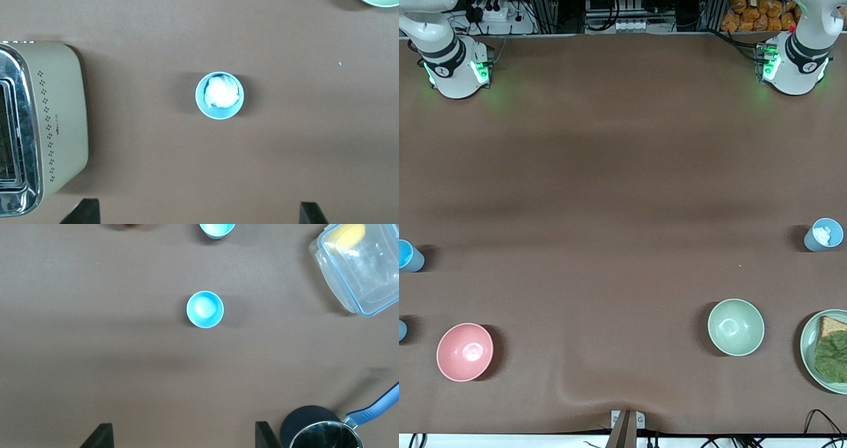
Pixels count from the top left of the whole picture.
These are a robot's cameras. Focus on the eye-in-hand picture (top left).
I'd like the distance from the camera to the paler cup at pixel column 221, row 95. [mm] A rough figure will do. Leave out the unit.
597
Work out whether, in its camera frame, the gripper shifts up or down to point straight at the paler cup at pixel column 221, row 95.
up
